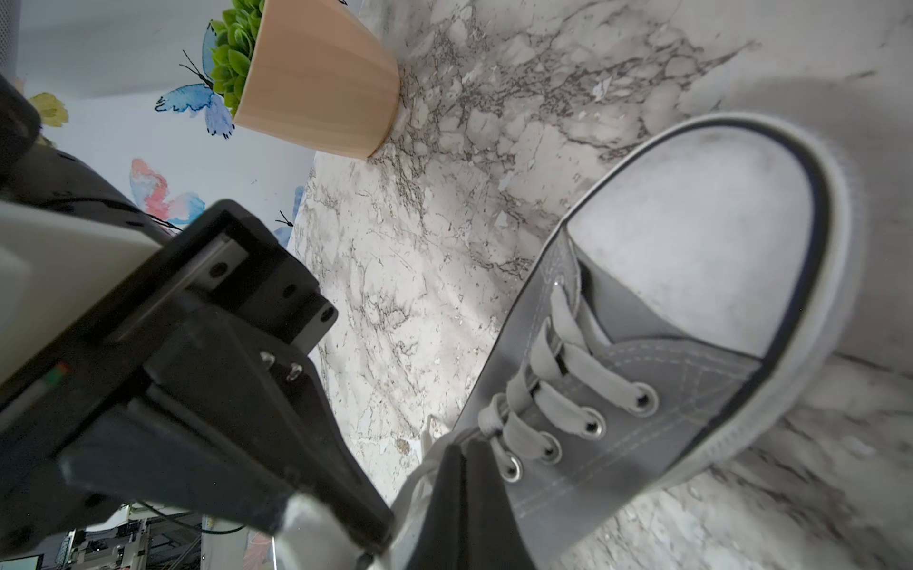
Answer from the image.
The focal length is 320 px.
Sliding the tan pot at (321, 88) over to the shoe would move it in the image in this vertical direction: down.
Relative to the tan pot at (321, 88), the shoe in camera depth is closer.
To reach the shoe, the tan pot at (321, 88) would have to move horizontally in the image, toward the right.
